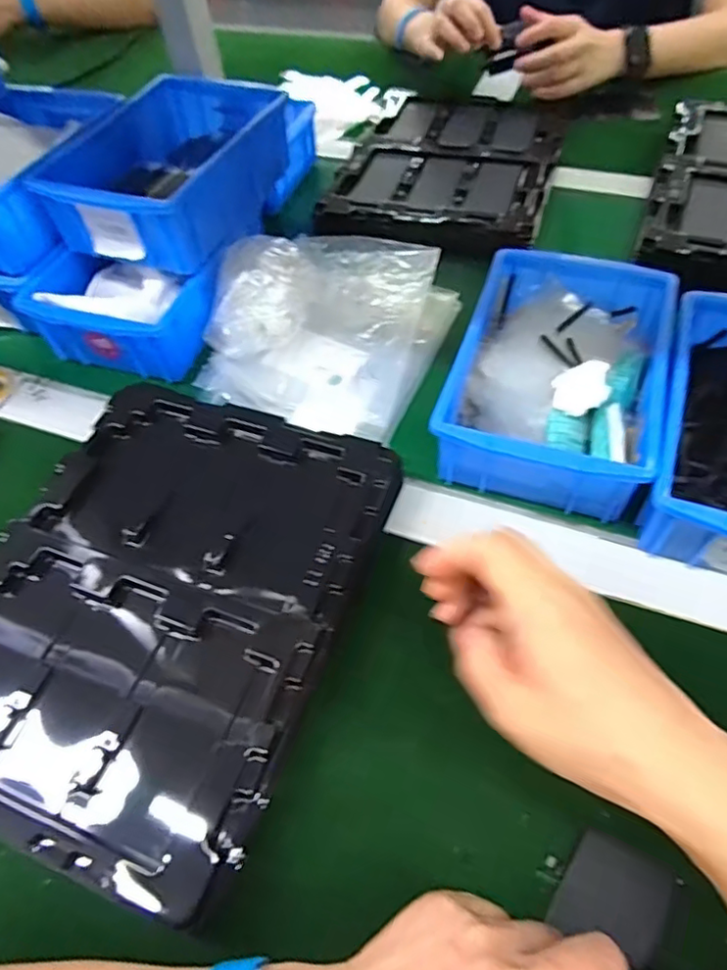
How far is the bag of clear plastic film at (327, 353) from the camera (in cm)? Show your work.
Opposite edges: (217, 281), (447, 333)
Physical size ≈ 19.4 cm
Size in the image = sqrt((447 - 217)^2 + (333 - 281)^2) = 236 px
Focal length ≈ 600 px
Depth = focal length * physical size / size in the image = 600 * 19.4 / 236 = 49.3 cm
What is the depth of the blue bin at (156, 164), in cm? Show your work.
Opposite edges: (28, 178), (278, 178)
Physical size ≈ 21.4 cm
Size in the image = 278 - 28 = 250 px
Depth = focal length * physical size / size in the image = 600 * 21.4 / 250 = 51.4 cm
